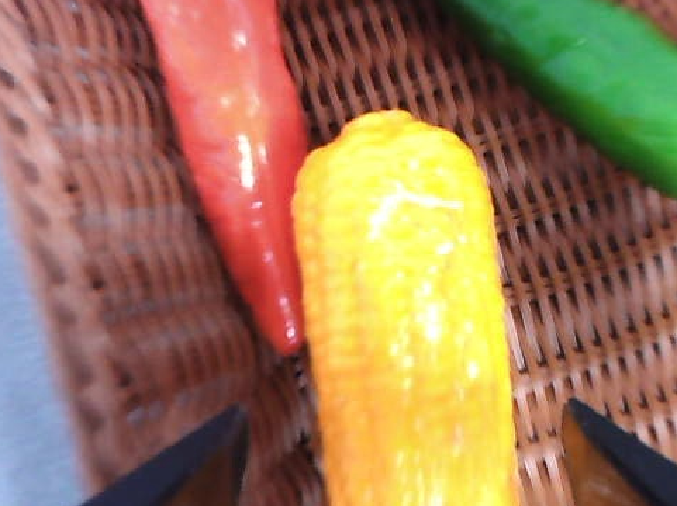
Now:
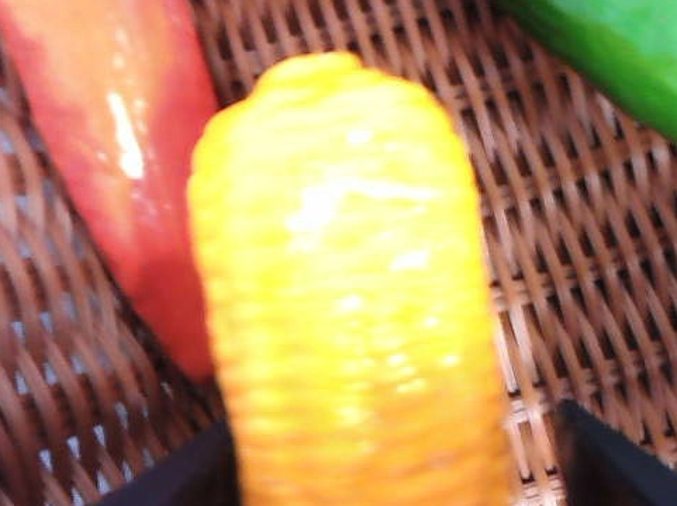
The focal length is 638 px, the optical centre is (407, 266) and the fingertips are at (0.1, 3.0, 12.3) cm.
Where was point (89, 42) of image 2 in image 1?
[229, 98]
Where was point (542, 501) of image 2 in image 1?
[545, 457]
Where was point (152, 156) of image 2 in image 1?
[265, 179]
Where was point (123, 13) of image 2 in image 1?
[254, 79]
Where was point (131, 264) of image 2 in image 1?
[244, 258]
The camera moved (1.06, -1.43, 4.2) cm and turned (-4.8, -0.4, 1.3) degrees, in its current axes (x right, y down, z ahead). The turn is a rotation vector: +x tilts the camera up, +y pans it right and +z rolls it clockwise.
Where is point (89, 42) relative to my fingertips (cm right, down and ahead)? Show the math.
Match in image 1: (229, 98)
Lens distortion: small
Without the rotation = (229, 98) rotated by (4.8, 0.4, -1.3) degrees = (225, 44)
Disparity in x = 225 - 89 = 136 px
Pixels from centre = 225 - 407 = -182 px
Depth = (focal length * move right - pixels from centre * move ahead) / disparity = (638 * 1.06 - (-182) * 4.2) / 136 = (676.28 - (-764.4)) / 136 = 1440.68 / 136 = 10.6 cm
Right of the camera = (x - centre x) * depth / focal length = (89 - 407) * 10.6 / 638 = -5.3 cm
Down from the camera = (y - centre y) * depth / focal length = (42 - 266) * 10.6 / 638 = -3.7 cm
Offset = (right, down, depth) - fingertips = (-5.3, -3.7, 10.6) - (0.1, 3.0, 12.3) = (-5.4, -6.7, -1.7) cm
If I closed now, would that point be between the fingertips? no
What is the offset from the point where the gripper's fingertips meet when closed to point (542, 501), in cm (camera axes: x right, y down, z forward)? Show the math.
Match in image 1: (545, 457)
Lens distortion: small
Without the rotation = (545, 457) rotated by (4.8, 0.4, -1.3) degrees = (550, 397)
Disparity in y = 397 - 501 = -104 px
Pixels from centre = 397 - 266 = 131 px
Depth = (focal length * move down - pixels from centre * move ahead) / disparity = (638 * (-1.43) - 131 * 4.2) / (-104) = (-912.34 - 550.2) / (-104) = -1462.54 / (-104) = 14.1 cm
Right of the camera = (x - centre x) * depth / focal length = (542 - 407) * 14.1 / 638 = 3.0 cm
Down from the camera = (y - centre y) * depth / focal length = (501 - 266) * 14.1 / 638 = 5.2 cm
Offset = (right, down, depth) - fingertips = (3.0, 5.2, 14.1) - (0.1, 3.0, 12.3) = (2.9, 2.2, 1.8) cm
If I closed now, would that point be between the fingertips? no
